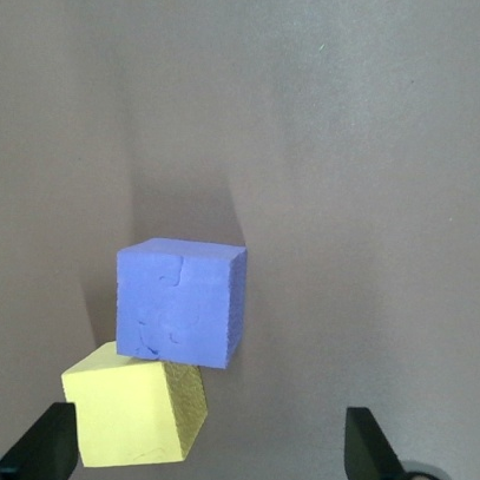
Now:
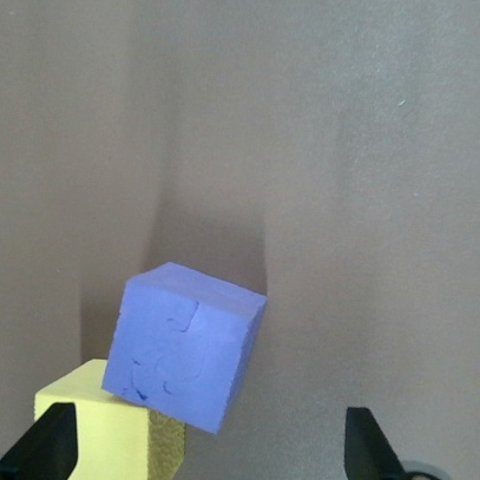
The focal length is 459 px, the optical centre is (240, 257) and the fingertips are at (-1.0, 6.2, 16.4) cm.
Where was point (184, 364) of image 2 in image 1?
[183, 314]
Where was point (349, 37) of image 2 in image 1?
[263, 0]
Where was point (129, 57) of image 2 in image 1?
[74, 65]
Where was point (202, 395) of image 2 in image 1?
[205, 337]
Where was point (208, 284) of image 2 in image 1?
[191, 246]
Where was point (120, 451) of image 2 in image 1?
[146, 406]
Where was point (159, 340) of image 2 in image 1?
[157, 298]
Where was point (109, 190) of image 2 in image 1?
[85, 187]
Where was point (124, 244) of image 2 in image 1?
[110, 233]
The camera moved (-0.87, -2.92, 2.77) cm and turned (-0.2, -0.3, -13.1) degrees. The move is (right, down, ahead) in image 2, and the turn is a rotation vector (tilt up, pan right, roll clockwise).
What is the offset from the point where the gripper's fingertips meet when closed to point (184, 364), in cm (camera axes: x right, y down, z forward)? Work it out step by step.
In image 1: (183, 314)
Lens distortion: small
Corrected for the turn = (183, 314) rotated by (0.2, 0.3, 13.1) degrees = (174, 298)
Shift in y = 298 - 364 = -66 px
Pixels from centre = 298 - 257 = 41 px
Depth = (focal length * move down - pixels from centre * move ahead) / shift = (459 * (-2.92) - 41 * 2.77) / (-66) = (-1340.28 - 113.57) / (-66) = -1453.85 / (-66) = 22.0 cm
Right of the camera = (x - centre x) * depth / focal length = (184 - 240) * 22.0 / 459 = -2.7 cm
Down from the camera = (y - centre y) * depth / focal length = (364 - 257) * 22.0 / 459 = 5.1 cm
Offset = (right, down, depth) - fingertips = (-2.7, 5.1, 22.0) - (-1.0, 6.2, 16.4) = (-1.7, -1.1, 5.6) cm
Between the fingers? no
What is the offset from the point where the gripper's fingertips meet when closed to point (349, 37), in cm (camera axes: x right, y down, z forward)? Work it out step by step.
In image 1: (263, 0)
Lens distortion: small
Corrected for the turn = (263, 0) rotated by (0.2, 0.3, 13.1) degrees = (323, 10)
Shift in y = 10 - 37 = -27 px
Pixels from centre = 10 - 257 = -247 px
Depth = (focal length * move down - pixels from centre * move ahead) / shift = (459 * (-2.92) - (-247) * 2.77) / (-27) = (-1340.28 - (-684.19)) / (-27) = -656.09 / (-27) = 24.3 cm
Right of the camera ~ 5.8 cm
Down from the camera ~ -11.8 cm
Offset = (right, down, depth) - fingertips = (5.8, -11.8, 24.3) - (-1.0, 6.2, 16.4) = (6.8, -18.0, 7.9) cm
Between the fingers? no
